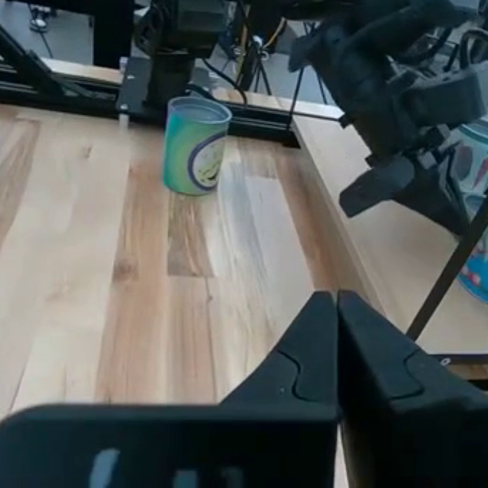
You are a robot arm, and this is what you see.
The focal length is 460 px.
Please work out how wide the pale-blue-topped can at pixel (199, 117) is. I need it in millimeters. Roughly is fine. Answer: 60
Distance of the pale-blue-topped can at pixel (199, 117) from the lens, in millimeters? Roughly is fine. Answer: 474
